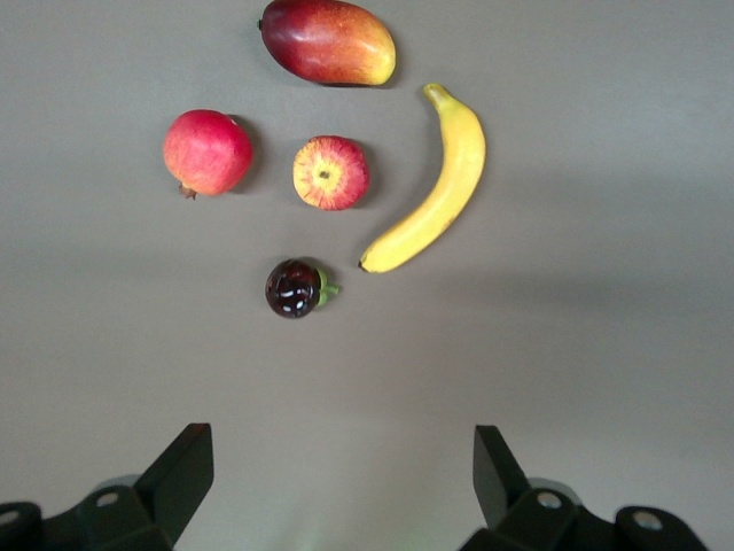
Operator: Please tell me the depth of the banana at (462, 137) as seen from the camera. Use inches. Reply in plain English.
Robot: In this image, the depth of the banana at (462, 137) is roughly 15.9 in.
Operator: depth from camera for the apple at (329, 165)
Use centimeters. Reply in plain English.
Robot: The apple at (329, 165) appears at a camera distance of 39.5 cm.
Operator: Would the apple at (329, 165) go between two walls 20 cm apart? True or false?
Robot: true
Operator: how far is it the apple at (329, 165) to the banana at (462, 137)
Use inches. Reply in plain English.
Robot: The distance of the apple at (329, 165) from the banana at (462, 137) is about 4.9 in.
